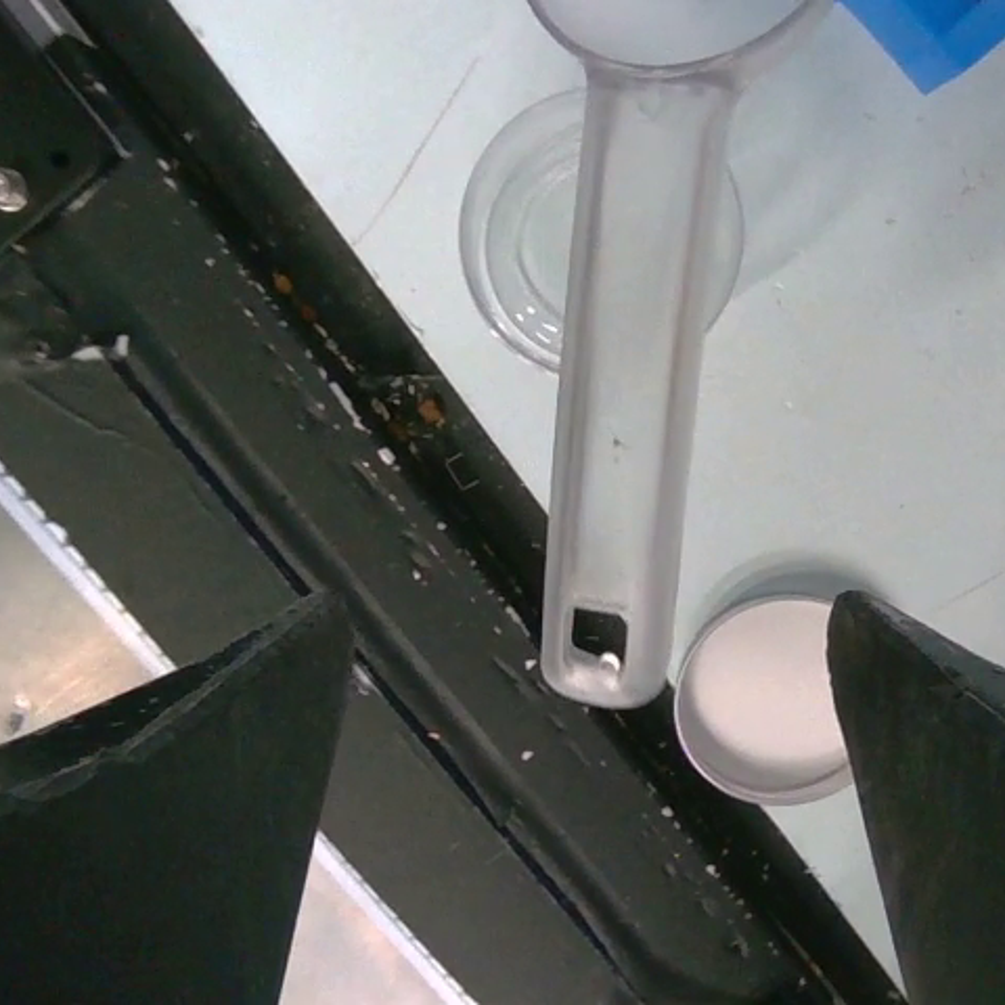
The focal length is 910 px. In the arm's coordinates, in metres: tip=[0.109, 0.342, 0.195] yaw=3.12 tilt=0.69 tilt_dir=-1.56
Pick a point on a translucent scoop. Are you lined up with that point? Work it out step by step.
Translucent scoop: pixel (671, 53)
Where the gripper would land, going straight down: (589, 573)
Gap right in the image ≈ 0.015 m
Gap up in the image ≈ 0.092 m
Image right, in the arm's axes = (cos(yaw), sin(yaw)) = (cos(3.12), sin(3.12)) = (-1.000, 0.022)
Image up, in the arm's axes = (-sin(yaw), cos(yaw)) = (-0.022, -1.000)
Move = gap right · image right + gap up · image up = 0.015 · (-1.000, 0.022) + 0.092 · (-0.022, -1.000) = (-0.017, -0.092) m
New position = tip + move = (0.109, 0.342) + (-0.017, -0.092) = (0.092, 0.250) m
Distance to move = √((-0.017)² + (-0.092)²) = 0.094 m
Lined up (within 0.02 m)? 0.094 ≥ 0.02, so no
